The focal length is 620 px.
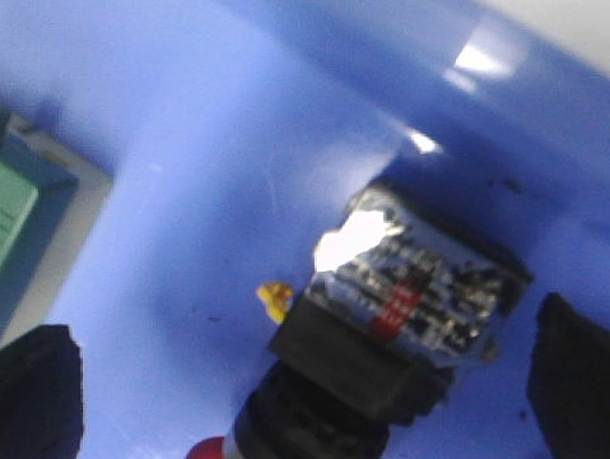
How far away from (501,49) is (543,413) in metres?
0.061

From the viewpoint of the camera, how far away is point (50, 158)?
0.140 m

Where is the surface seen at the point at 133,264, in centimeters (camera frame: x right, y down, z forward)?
(-4.3, 0.9, 15.5)

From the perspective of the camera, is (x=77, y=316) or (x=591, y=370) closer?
(x=591, y=370)

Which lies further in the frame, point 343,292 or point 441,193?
point 441,193

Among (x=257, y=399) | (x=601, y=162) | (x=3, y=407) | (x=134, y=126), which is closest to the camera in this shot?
(x=3, y=407)

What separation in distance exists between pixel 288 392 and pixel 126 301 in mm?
56

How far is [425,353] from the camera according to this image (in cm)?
11.2

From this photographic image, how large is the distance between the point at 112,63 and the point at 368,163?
6.6cm

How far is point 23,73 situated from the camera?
0.154m

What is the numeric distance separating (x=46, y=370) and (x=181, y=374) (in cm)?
6.8

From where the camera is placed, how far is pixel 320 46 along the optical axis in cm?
12.8

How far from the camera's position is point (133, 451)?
164mm

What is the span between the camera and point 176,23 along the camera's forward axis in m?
0.143

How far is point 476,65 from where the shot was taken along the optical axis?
0.105 metres

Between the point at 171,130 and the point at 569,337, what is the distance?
0.097 meters

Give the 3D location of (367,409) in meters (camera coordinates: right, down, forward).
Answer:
(0.012, 0.033, 0.116)

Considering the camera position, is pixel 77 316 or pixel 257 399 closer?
pixel 257 399

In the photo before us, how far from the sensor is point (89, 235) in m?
0.156

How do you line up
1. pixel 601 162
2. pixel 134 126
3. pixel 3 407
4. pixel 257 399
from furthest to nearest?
1. pixel 134 126
2. pixel 257 399
3. pixel 601 162
4. pixel 3 407

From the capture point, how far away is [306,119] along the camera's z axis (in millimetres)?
140

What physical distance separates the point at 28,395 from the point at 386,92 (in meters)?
0.085

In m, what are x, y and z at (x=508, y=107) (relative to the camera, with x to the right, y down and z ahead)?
(0.035, -0.021, 0.106)
